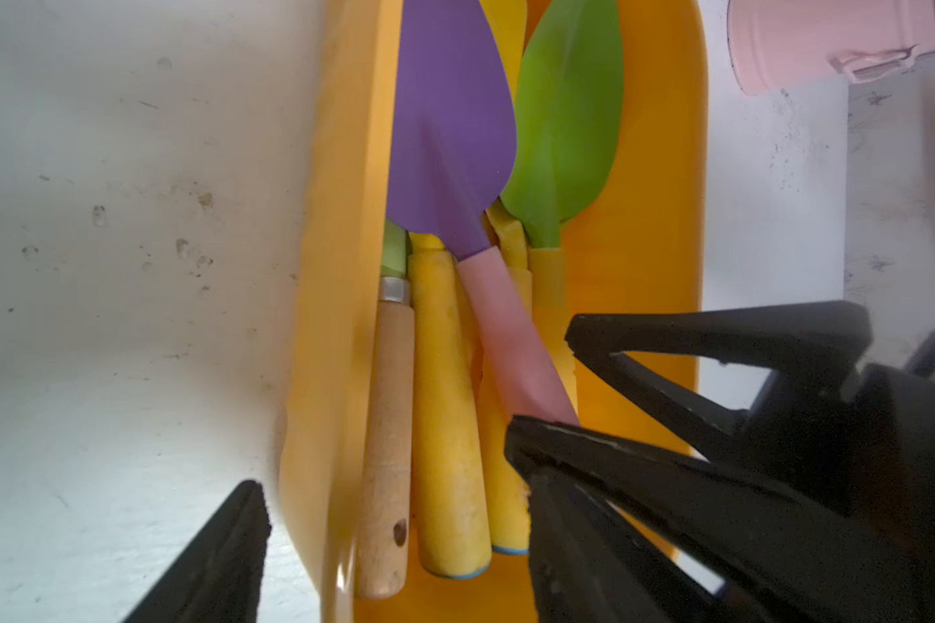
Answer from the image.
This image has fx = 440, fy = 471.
sideways + vertical offset from gripper axis to the purple shovel at (452, 160)
right 0.02 m / up 0.04 m
What is the projected distance from the fingertips to the pink pen cup along the approach direction?
0.30 m
Please give the horizontal and the vertical move that line up the jaws with the bright green plastic shovel at (571, 63).
right 0.07 m / up 0.07 m
Move the jaws to point at the pink pen cup: how far each way?
right 0.32 m / up 0.09 m
Distance of the purple shovel at (452, 160) from the lens?
0.16 m
Tell me whether the pink handle at (531, 391) sits left of the fingers. Return a boolean.
false
Quick check: fingertips to the pink handle at (531, 391), along the approach axis, how far?
0.05 m
